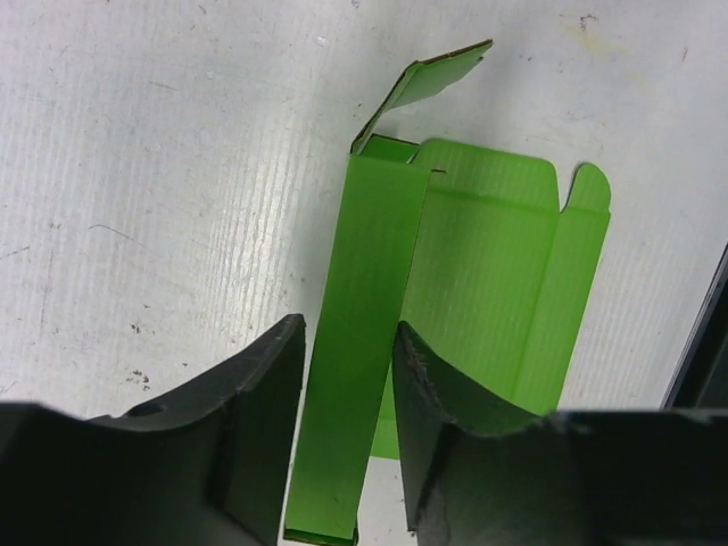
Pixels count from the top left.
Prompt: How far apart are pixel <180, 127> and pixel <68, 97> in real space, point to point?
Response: 4.8 centimetres

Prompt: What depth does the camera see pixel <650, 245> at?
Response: 21.7 centimetres

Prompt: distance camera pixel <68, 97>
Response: 18.9 centimetres

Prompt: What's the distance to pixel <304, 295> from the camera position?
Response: 21.2 centimetres

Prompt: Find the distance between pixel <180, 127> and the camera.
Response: 19.4 centimetres

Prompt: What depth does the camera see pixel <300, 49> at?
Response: 19.1 centimetres

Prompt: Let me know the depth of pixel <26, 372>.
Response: 21.1 centimetres

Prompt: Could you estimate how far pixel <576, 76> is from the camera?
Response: 20.0 centimetres

